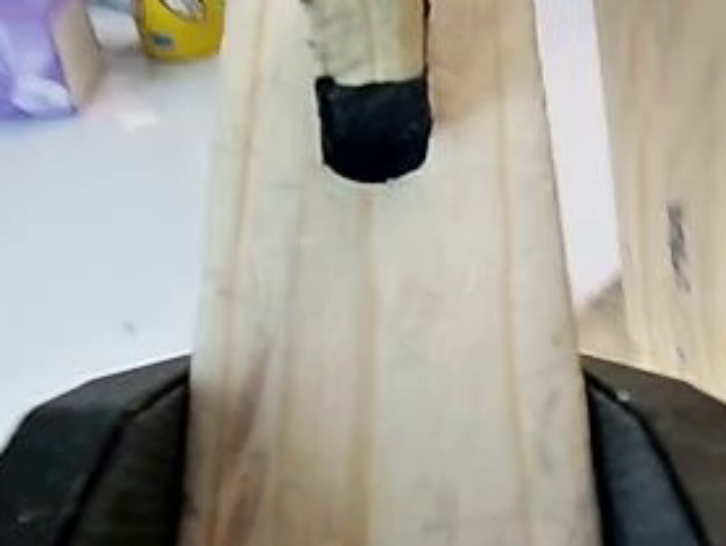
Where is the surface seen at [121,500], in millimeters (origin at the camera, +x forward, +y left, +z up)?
(66, 20, -19)

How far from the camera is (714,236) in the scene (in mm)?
212

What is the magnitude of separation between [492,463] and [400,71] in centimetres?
4.0

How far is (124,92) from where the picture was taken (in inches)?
21.46

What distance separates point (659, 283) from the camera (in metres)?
0.239

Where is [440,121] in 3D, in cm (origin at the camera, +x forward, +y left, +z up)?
(9.2, -0.9, 1.7)

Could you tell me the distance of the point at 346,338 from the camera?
0.082 m

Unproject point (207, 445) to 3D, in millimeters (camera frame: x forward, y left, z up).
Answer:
(78, 16, -17)

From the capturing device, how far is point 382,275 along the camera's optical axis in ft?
0.277

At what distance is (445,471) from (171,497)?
0.086ft

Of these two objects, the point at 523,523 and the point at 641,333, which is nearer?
the point at 523,523

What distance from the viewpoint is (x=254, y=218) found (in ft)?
0.294

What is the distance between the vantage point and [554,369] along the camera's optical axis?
0.252 feet

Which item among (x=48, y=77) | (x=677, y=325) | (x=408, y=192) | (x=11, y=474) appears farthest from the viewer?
(x=48, y=77)

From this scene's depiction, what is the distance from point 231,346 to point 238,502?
0.054 feet

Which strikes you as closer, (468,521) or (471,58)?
(468,521)

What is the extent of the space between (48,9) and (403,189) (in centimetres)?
47.8

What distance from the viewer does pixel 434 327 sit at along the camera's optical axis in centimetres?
8.1

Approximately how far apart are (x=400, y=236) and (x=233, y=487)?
0.032m

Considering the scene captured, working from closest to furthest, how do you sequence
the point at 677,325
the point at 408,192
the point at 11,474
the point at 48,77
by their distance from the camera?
the point at 11,474 < the point at 408,192 < the point at 677,325 < the point at 48,77

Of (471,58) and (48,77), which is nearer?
(471,58)

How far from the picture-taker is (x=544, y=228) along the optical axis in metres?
0.084

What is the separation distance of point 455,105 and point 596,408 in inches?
1.52
